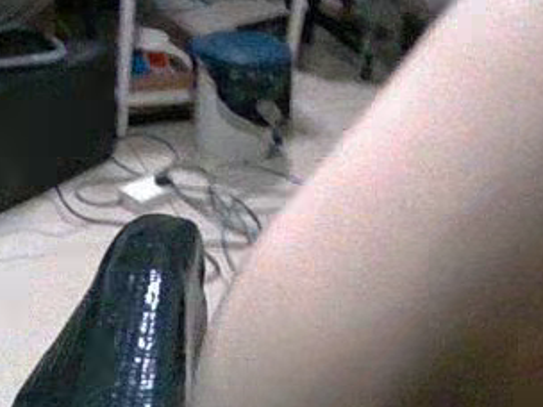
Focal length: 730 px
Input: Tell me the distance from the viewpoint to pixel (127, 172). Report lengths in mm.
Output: Pixel (127, 172) sits about 1507 millimeters away.
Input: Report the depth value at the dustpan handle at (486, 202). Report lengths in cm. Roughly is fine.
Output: 6 centimeters from the camera.
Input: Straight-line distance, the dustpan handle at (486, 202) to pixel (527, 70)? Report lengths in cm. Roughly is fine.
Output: It's about 1 centimeter.
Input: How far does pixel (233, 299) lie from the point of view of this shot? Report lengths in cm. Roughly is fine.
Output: Looks like 7 centimeters.
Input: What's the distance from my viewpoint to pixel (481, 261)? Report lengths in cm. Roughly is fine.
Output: It's about 6 centimeters away.
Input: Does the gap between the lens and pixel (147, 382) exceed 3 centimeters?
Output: Yep
